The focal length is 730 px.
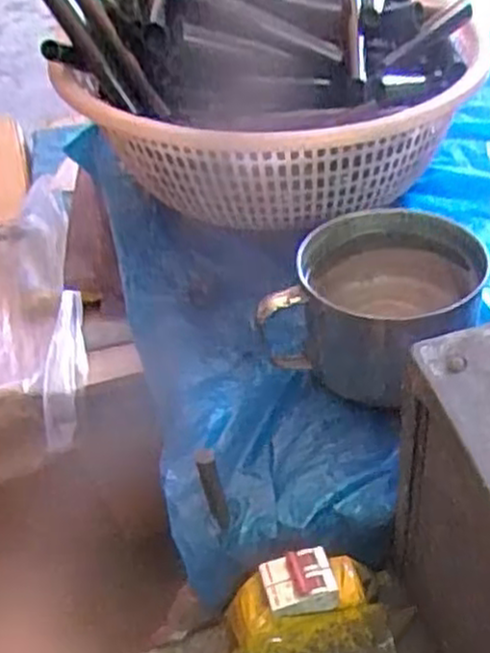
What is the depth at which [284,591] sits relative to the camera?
44.5 cm

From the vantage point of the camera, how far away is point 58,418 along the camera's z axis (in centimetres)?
116.4

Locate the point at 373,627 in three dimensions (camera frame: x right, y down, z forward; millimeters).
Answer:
(86, 204, 466)

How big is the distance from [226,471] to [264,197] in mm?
277

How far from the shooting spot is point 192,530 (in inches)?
18.87

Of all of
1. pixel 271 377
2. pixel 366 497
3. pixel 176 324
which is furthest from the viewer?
pixel 176 324

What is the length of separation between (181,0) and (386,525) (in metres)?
0.49

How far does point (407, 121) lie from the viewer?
634mm

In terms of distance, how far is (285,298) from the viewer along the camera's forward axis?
0.53 meters

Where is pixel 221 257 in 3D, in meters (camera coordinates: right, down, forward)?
(-0.018, -0.061, 0.739)

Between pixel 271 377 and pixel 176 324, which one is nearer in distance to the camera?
pixel 271 377

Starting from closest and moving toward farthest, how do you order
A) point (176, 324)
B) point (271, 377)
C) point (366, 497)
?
point (366, 497) → point (271, 377) → point (176, 324)

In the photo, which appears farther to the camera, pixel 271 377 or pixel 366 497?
pixel 271 377

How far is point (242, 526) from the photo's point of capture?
0.48 meters

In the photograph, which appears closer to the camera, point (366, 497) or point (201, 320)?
point (366, 497)

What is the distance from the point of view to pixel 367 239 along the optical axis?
0.60m

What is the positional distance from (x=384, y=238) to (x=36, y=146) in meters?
1.26

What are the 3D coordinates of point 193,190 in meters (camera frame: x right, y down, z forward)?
(-0.041, -0.115, 0.707)

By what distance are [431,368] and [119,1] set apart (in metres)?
0.55

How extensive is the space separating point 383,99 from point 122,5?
25.7cm

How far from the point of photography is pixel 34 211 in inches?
58.17

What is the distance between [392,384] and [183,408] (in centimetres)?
15.9

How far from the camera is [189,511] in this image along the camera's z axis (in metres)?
0.49
